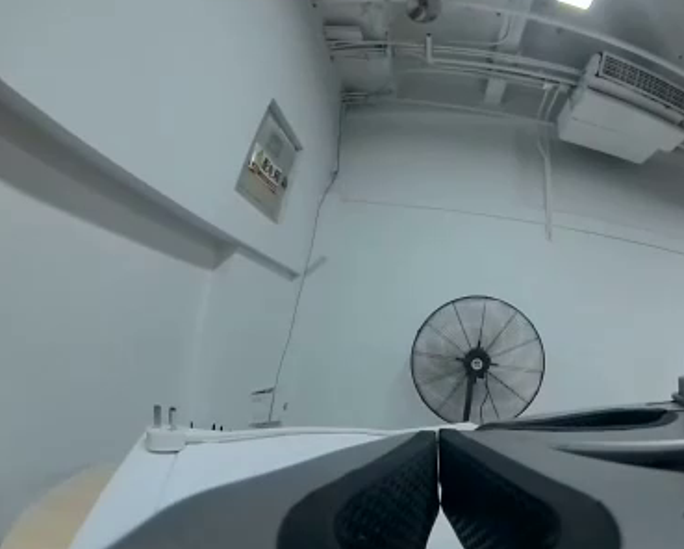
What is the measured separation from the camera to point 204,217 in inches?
46.00

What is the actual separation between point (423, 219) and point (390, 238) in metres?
0.284

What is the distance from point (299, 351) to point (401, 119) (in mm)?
2024

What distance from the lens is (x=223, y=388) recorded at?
1.444 meters

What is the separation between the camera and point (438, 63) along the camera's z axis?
1736 mm

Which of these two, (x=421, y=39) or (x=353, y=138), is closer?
(x=421, y=39)

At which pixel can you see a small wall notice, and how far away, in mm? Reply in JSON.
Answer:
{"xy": [273, 158], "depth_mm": 1602}

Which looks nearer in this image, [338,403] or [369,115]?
[338,403]

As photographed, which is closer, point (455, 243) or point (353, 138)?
point (455, 243)

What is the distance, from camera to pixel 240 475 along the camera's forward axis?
0.212 meters

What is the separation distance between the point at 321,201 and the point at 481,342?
1.562 meters

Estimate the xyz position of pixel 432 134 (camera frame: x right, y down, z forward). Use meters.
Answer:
(0.694, -1.182, 2.113)

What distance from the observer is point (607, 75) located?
104.0cm

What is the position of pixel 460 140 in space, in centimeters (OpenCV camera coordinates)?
(91.2, -113.3, 203.7)

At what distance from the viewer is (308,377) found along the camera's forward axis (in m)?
1.885

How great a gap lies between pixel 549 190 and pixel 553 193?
0.142 ft

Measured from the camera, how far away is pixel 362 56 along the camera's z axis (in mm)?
1826

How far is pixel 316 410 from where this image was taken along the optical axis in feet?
5.965
